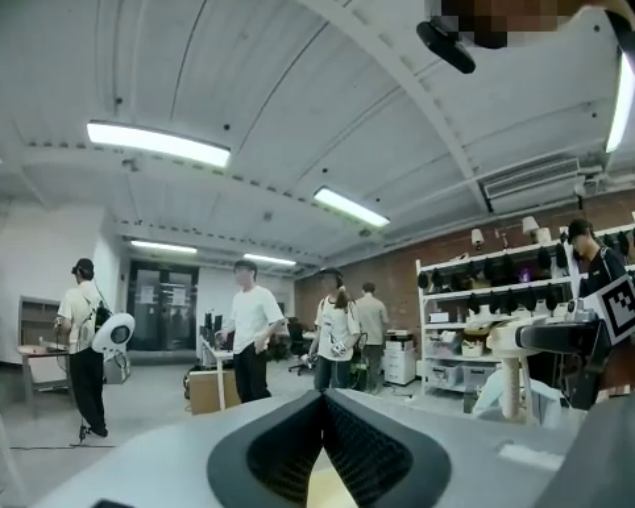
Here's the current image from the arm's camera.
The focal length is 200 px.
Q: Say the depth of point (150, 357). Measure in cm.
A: Approximately 376.7cm.
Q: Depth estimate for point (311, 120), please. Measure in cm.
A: Approximately 177.6cm.
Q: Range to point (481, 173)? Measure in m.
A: Approximately 2.210m.
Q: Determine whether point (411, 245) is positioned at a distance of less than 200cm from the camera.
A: No.
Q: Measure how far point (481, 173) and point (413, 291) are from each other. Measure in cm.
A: Approximately 231.5cm.
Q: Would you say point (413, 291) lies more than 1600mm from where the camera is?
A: Yes.
